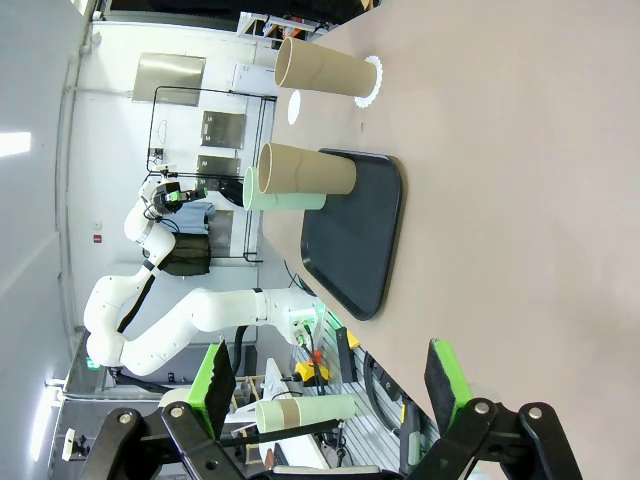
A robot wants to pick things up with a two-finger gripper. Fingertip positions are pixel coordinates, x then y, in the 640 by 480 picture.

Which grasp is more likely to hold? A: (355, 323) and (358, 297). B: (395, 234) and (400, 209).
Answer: A

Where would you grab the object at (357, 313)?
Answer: [[382, 254], [399, 266]]

